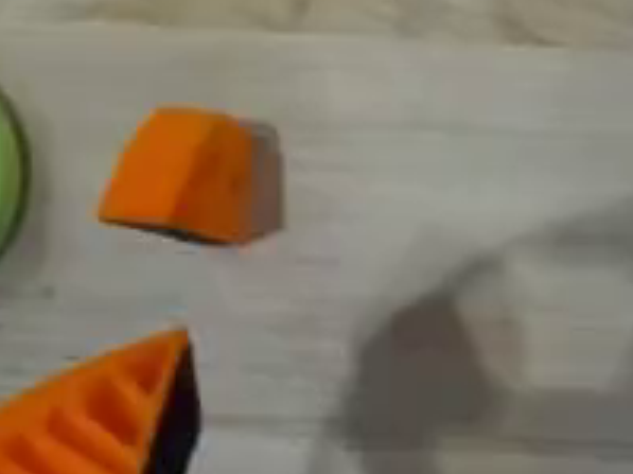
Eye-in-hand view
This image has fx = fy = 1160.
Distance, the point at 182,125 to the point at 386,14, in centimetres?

I'd say 9.1 cm.

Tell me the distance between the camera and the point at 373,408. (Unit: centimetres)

About 39.4 cm.

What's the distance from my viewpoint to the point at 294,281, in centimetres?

That's 40.1 cm.

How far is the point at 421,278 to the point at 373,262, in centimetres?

~1.7 cm

